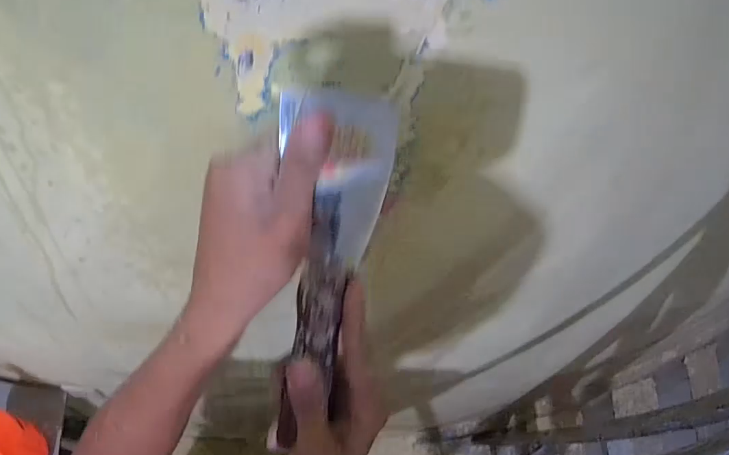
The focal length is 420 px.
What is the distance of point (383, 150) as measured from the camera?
0.222 meters

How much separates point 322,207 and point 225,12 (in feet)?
0.355

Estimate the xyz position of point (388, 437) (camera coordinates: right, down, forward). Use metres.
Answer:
(0.132, 0.752, 1.400)

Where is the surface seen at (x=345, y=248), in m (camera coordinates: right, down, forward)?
(-0.010, 0.011, 0.222)

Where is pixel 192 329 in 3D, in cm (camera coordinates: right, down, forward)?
(-8.6, 5.4, 19.9)

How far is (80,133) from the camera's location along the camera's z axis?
19.7 centimetres

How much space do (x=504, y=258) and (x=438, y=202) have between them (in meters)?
0.134

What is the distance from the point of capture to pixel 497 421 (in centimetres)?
140.0

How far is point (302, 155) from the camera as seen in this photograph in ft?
0.658

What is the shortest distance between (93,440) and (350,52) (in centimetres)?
30.6

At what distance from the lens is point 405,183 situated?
0.911 feet

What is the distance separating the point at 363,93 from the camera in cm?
21.1

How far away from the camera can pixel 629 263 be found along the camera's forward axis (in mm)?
443

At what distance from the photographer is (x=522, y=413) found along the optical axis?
1.404 metres

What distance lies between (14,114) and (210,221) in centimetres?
13.8

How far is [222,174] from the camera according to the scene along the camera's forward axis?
19.1 cm
